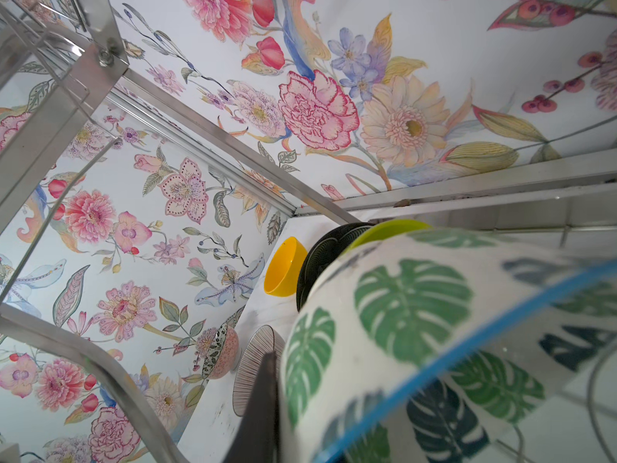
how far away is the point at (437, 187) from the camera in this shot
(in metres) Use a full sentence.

Measured from the camera, the point at (437, 187) is 0.363 metres away.

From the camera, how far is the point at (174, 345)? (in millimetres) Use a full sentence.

The z-distance from the camera to the point at (174, 345) is 729 millimetres.

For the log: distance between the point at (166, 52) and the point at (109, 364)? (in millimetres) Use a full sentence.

Measured in 3D, the distance from the point at (166, 52) to the point at (109, 364) is 442 millimetres.

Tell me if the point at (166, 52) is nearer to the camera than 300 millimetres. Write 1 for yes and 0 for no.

0

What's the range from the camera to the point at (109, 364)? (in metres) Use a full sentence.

The point at (109, 364) appears at a camera distance of 0.191 metres.

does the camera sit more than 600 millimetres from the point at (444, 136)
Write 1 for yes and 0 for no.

0

